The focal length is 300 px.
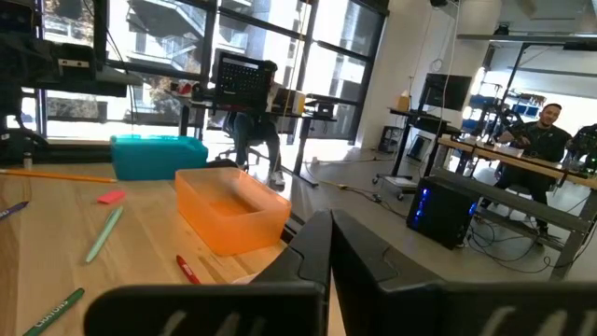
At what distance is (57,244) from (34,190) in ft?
0.592

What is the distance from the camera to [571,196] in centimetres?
239.6

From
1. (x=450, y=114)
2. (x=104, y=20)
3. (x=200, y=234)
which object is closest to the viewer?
(x=200, y=234)

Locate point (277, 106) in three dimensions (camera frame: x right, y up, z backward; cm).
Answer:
(-26.1, 59.0, -290.7)

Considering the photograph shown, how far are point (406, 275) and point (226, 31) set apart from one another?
13.277 ft

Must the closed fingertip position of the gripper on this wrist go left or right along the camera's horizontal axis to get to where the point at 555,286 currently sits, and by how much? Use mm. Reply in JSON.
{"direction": "right", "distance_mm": 19}

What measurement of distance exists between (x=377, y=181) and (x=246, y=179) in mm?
3613

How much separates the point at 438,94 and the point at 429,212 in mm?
1396

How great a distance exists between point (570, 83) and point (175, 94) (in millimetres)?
5086

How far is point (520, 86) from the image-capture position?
4579 millimetres

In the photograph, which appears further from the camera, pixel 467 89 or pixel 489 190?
pixel 467 89

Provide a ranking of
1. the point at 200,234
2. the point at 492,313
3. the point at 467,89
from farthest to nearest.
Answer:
the point at 467,89 → the point at 200,234 → the point at 492,313

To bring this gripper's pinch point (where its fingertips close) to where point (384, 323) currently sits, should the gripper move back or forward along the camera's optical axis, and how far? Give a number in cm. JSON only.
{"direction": "back", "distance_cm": 5.5}

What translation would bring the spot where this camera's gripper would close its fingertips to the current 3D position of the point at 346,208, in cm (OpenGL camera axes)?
(40.2, -37.9, -288.1)

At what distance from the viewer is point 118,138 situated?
0.602m

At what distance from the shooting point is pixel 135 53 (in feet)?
10.528

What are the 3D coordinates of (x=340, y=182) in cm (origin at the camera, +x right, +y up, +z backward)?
(43.3, -17.3, -371.8)

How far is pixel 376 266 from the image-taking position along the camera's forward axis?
0.213ft

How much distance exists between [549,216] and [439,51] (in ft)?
11.705

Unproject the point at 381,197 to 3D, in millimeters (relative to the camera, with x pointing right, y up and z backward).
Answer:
(898, -338, -3519)

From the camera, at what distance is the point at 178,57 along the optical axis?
11.243 ft

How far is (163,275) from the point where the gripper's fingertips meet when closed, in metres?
0.332

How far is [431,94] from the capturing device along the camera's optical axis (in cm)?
338.5

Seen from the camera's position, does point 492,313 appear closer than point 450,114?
Yes

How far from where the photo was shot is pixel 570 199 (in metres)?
2.404

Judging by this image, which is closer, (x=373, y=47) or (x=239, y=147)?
(x=239, y=147)

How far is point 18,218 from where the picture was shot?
0.411 meters
